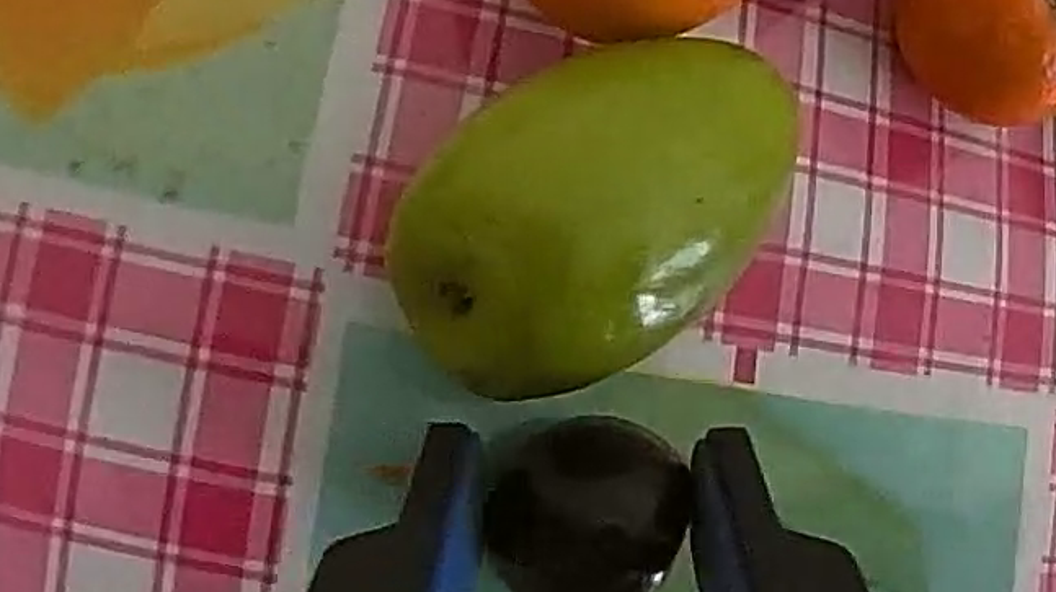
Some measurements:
longest dimension the green mango seen at 607,193
It's about 5.6 centimetres long.
How far from the camera would you say the green mango seen at 607,193 is?
Approximately 11.0 centimetres.
I'm curious how wide the green mango seen at 607,193 is.
About 3.4 centimetres.
Any idea how far the green mango seen at 607,193 is from the dark fruit seen at 590,503?
Around 3.7 centimetres.
